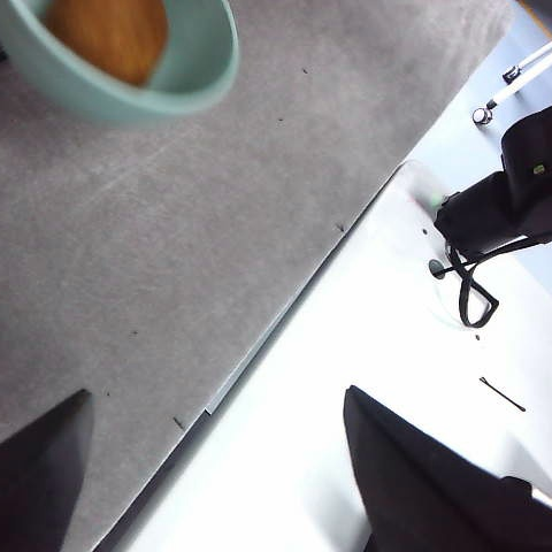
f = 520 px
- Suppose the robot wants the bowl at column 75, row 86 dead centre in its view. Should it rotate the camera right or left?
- left
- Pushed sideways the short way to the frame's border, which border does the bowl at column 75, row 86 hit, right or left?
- left
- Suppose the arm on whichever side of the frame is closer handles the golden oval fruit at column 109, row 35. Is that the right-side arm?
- no
